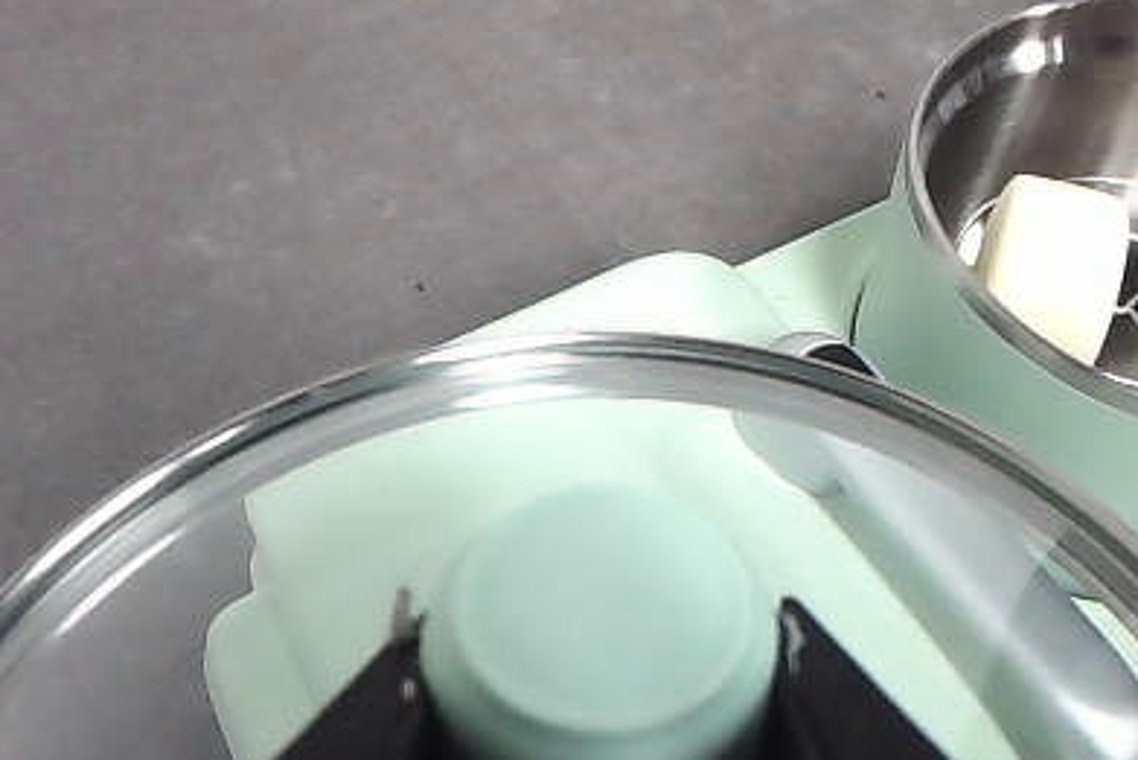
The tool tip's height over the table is twenty-eight centimetres.
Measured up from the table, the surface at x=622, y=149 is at zero centimetres.
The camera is forty centimetres above the table.
